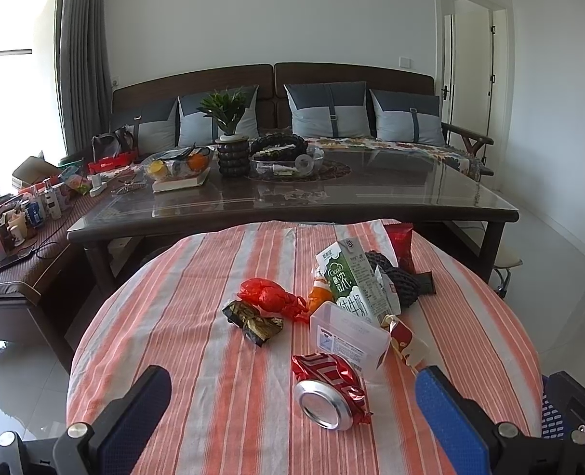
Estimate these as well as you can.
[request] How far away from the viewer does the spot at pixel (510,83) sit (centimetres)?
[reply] 200.4
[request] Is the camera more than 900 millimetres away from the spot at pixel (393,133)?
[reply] Yes.
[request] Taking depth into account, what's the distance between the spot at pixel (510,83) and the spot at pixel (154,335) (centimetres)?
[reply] 329.4
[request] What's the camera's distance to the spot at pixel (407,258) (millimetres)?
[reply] 430
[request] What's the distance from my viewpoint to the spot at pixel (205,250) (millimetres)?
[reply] 553
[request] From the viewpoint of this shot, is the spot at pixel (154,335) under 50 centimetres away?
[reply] Yes.
